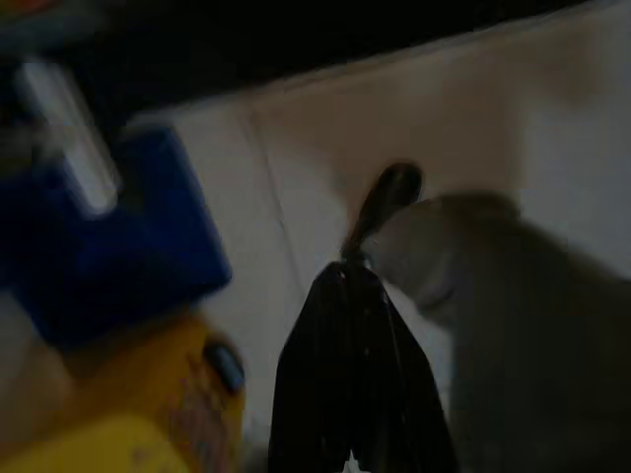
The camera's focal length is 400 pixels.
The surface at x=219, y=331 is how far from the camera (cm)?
Somewhere near 72.9 cm.
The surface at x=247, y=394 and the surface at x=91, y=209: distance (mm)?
My estimate is 446 mm.
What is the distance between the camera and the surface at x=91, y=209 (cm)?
About 52.5 cm.
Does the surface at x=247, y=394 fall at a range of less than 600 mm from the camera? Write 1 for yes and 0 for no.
0
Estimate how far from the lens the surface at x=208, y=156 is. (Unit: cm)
It's about 63.5 cm away.
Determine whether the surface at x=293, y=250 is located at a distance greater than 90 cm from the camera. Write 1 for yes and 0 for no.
0
